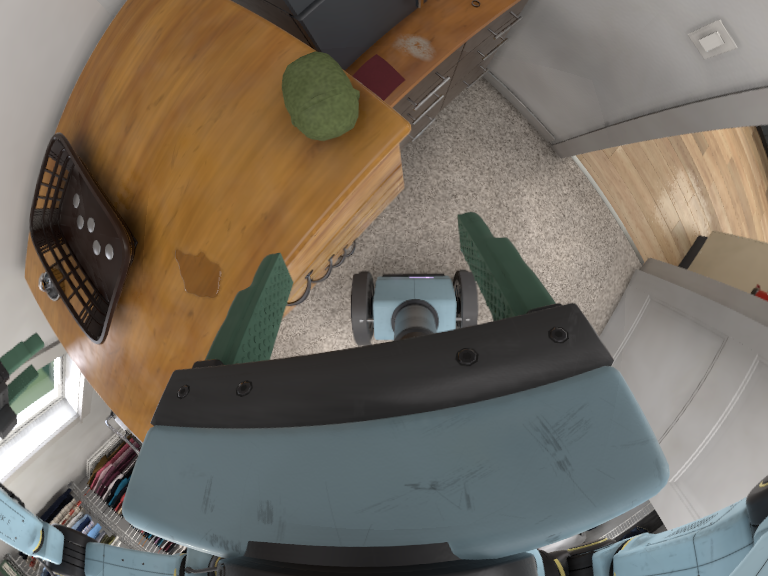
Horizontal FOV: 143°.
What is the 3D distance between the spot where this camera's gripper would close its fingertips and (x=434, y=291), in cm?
115.6

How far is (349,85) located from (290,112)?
0.058 meters

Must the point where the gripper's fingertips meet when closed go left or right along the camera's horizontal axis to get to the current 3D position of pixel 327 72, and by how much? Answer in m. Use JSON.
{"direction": "left", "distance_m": 0.042}

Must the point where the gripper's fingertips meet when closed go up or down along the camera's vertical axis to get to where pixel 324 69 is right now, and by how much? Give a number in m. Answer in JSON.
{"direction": "up", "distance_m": 0.171}

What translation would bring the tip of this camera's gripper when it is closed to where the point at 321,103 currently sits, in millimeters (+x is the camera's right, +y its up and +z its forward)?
(-46, 137, 73)

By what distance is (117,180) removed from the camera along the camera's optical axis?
1.009 ft

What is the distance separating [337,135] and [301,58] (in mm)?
85

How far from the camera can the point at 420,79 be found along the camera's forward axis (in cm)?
60.2

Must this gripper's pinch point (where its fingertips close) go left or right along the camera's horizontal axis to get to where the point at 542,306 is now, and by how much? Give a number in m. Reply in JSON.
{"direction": "right", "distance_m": 0.053}

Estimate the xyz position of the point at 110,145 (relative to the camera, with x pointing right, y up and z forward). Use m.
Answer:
(-0.407, 0.212, 0.293)

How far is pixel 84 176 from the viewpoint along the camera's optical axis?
0.825ft

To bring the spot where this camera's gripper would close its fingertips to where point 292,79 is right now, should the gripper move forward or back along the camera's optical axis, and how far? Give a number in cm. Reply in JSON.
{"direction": "forward", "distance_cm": 7.0}

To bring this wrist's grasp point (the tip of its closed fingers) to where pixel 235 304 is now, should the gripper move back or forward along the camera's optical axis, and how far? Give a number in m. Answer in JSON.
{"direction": "back", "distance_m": 0.034}

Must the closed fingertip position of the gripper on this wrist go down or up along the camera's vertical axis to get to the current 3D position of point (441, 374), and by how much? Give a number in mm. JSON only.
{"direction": "down", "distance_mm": 36}

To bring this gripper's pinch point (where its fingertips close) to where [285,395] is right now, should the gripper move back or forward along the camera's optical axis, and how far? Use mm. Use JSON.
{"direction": "back", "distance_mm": 91}

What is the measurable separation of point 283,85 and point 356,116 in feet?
0.248

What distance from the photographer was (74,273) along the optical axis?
0.333m

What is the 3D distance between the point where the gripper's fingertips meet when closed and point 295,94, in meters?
0.180

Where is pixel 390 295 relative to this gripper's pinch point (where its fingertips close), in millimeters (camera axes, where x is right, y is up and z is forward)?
(34, -50, 1129)

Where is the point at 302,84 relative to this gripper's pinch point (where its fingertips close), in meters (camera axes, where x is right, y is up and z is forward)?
(-0.064, 0.158, 0.069)
